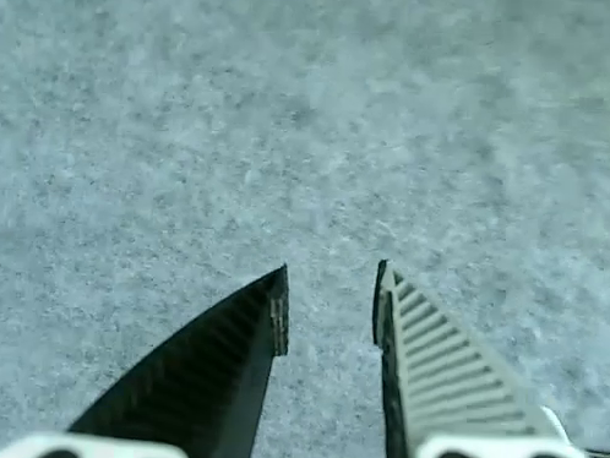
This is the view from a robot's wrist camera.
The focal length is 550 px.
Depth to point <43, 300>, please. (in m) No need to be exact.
I'd say 0.21 meters.
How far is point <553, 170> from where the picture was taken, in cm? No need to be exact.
The camera is 20 centimeters from point <553, 170>.
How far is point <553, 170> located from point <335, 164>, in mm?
Best guess: 78 millimeters.
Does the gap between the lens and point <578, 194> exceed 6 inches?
Yes
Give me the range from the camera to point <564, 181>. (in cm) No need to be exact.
20 centimeters.
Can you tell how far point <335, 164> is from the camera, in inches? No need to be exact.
Approximately 8 inches.
